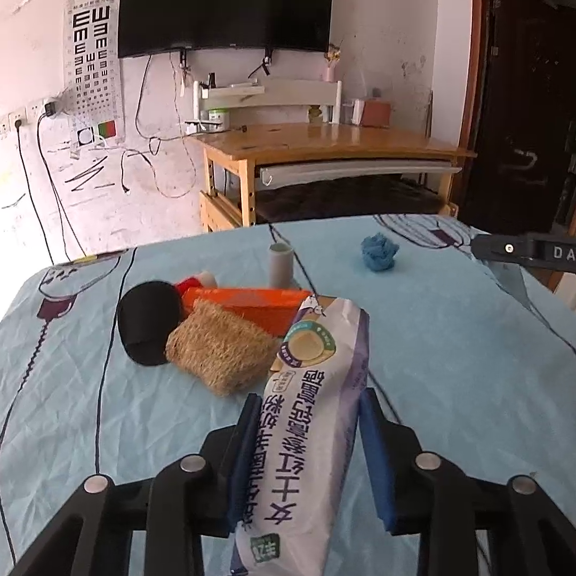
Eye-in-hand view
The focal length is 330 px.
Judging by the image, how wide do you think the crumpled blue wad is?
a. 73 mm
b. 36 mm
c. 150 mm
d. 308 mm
b. 36 mm
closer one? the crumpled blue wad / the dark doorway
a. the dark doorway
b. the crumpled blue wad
b. the crumpled blue wad
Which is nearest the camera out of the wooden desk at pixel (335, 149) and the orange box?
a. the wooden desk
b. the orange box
b. the orange box
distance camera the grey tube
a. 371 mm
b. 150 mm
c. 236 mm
c. 236 mm
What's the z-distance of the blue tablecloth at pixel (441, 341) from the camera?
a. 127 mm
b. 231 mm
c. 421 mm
b. 231 mm
